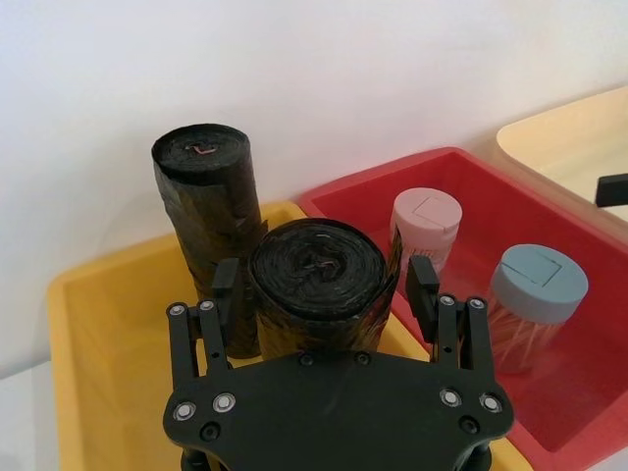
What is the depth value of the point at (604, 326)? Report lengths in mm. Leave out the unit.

292

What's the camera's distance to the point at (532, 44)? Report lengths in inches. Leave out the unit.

15

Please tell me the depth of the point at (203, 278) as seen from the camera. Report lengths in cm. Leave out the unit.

22

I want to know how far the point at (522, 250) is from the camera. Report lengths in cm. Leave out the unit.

25

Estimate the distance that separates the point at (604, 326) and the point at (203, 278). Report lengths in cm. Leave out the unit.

30

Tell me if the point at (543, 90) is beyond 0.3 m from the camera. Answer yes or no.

Yes

